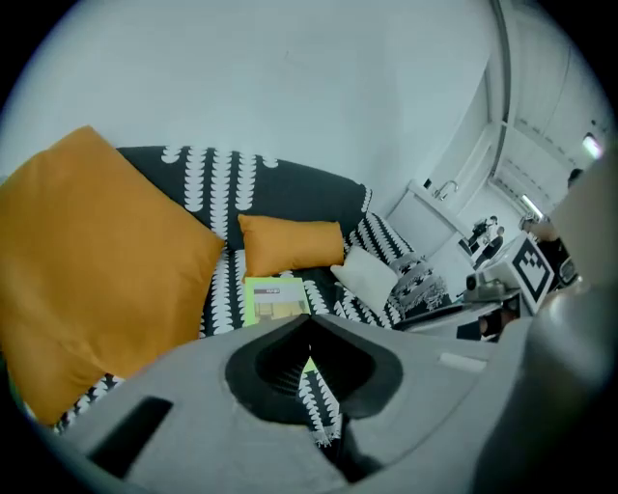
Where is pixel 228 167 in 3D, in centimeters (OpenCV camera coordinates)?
(-20.4, -20.1, 32.2)

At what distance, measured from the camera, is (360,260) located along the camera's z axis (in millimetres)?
505

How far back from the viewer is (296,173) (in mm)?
432

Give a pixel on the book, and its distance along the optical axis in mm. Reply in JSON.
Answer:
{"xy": [275, 299], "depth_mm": 357}

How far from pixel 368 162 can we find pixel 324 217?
0.333 meters

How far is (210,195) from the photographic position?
32.6 cm

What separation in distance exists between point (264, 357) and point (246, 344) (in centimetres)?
1.1

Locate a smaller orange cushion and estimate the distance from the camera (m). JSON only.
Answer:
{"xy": [290, 243], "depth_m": 0.406}

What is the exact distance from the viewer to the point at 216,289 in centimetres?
33.6

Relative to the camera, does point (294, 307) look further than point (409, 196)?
No

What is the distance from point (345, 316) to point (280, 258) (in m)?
0.251

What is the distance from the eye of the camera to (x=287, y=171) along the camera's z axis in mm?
412

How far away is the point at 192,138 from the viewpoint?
26.6 cm

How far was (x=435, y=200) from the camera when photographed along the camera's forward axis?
2.283 ft

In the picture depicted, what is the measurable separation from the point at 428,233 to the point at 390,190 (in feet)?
1.191

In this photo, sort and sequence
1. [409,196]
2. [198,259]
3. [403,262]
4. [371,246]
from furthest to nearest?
[409,196]
[371,246]
[403,262]
[198,259]

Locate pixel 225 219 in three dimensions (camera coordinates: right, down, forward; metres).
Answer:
(-0.231, -0.073, 0.376)

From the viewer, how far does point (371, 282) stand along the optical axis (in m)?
0.449

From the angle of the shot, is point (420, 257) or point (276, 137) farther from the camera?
point (420, 257)
